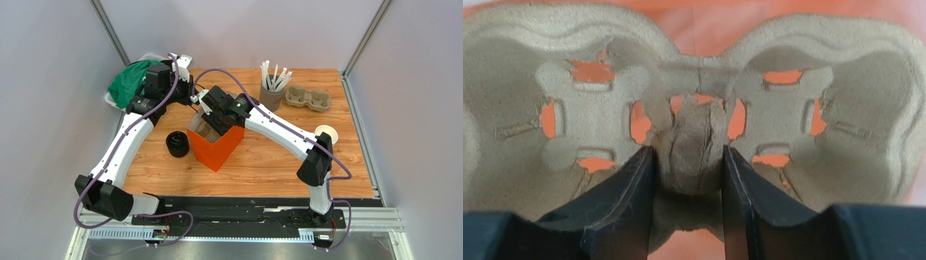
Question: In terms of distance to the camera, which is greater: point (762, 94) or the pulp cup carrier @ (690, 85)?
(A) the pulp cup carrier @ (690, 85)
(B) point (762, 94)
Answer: (B)

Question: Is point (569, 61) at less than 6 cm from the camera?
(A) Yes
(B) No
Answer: (B)

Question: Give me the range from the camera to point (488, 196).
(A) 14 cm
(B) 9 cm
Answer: (A)

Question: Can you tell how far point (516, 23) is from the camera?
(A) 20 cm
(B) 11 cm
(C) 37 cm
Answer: (B)

